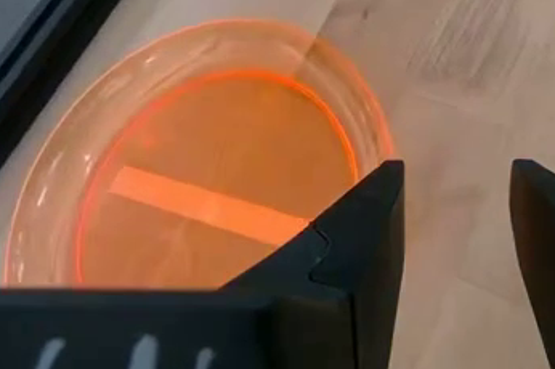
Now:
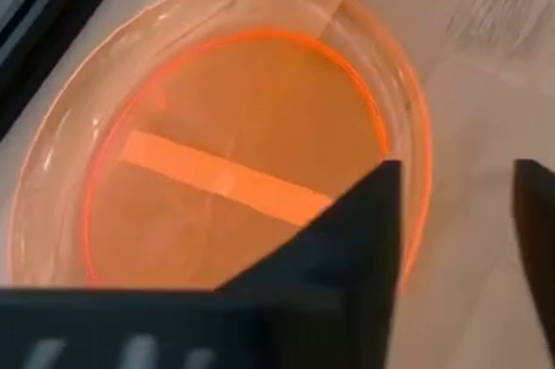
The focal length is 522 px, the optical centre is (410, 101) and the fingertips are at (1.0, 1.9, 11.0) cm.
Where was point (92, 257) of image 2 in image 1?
[85, 281]
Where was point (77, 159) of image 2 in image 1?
[70, 194]
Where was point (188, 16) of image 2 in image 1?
[173, 59]
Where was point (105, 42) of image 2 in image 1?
[93, 86]
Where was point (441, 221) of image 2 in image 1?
[410, 237]
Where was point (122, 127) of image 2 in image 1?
[111, 164]
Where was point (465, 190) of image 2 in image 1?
[429, 209]
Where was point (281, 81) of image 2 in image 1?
[259, 116]
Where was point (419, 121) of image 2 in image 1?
[384, 149]
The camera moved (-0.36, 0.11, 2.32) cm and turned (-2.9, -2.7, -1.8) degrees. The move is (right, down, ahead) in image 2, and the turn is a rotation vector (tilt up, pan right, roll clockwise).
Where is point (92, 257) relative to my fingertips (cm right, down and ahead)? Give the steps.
Match in image 1: (85, 281)
Lens distortion: small
Corrected for the turn = (85, 281) rotated by (2.9, 2.7, 1.8) degrees = (118, 238)
Parallax in x = 118 - 92 = 26 px
Pixels from centre = 118 - 410 = -292 px
Depth = (focal length · move right - pixels from centre · move ahead) / parallax = (522 · (-0.36) - (-292) · 2.32) / 26 = (-187.92 - (-677.44)) / 26 = 489.52 / 26 = 18.8 cm
Right of the camera ≈ -11.6 cm
Down from the camera ≈ 5.7 cm
Offset = (right, down, depth) - fingertips = (-11.6, 5.7, 18.8) - (1.0, 1.9, 11.0) = (-12.6, 3.8, 7.8) cm
If I closed now, would that point be between the fingertips? no
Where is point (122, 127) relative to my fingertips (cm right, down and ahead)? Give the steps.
Match in image 1: (111, 164)
Lens distortion: small
Corrected for the turn = (111, 164) rotated by (2.9, 2.7, 1.8) degrees = (143, 127)
Parallax in x = 143 - 122 = 21 px
Pixels from centre = 143 - 410 = -267 px
Depth = (focal length · move right - pixels from centre · move ahead) / parallax = (522 · (-0.36) - (-267) · 2.32) / 21 = (-187.92 - (-619.44)) / 21 = 431.52 / 21 = 20.5 cm
Right of the camera = (x - centre x) · depth / focal length = (122 - 410) · 20.5 / 522 = -11.3 cm
Down from the camera = (y - centre y) · depth / focal length = (127 - 101) · 20.5 / 522 = 1.0 cm
Offset = (right, down, depth) - fingertips = (-11.3, 1.0, 20.5) - (1.0, 1.9, 11.0) = (-12.3, -0.9, 9.5) cm
If I closed now, would that point be between the fingertips? no
